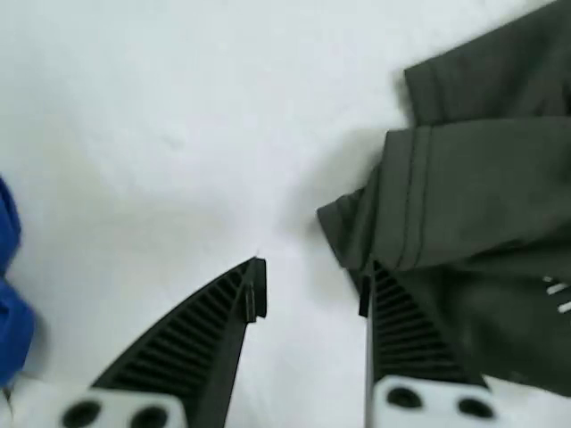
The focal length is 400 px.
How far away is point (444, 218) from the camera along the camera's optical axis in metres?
0.172

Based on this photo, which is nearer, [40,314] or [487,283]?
[487,283]

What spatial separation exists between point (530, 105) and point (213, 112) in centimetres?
15.1

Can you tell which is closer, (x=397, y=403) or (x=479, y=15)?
(x=397, y=403)

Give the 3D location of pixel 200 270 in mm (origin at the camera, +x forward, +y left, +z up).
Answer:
(226, 48, -31)

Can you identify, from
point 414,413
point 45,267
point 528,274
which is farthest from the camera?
point 45,267

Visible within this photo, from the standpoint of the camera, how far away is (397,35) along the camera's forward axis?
189 mm

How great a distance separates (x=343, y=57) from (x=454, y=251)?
0.104 metres

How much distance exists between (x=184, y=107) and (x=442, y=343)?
17.0cm

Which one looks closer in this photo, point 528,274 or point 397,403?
point 397,403

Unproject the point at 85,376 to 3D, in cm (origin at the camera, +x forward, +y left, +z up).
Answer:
(24.8, 12.3, -9.9)

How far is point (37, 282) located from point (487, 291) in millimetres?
247

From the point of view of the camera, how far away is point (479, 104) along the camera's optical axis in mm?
188

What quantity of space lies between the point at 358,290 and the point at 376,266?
0.085 meters

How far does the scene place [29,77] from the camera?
0.220m

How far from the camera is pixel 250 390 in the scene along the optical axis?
233mm

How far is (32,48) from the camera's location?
217 millimetres

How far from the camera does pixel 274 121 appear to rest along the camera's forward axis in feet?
0.671

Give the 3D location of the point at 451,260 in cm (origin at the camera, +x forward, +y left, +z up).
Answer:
(17.7, -7.3, -2.0)

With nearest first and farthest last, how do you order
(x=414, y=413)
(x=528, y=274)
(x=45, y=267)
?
1. (x=414, y=413)
2. (x=528, y=274)
3. (x=45, y=267)

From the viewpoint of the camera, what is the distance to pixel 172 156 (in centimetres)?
21.6

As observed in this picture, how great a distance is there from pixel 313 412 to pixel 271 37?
202 millimetres

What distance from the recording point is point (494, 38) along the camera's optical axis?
0.183 metres
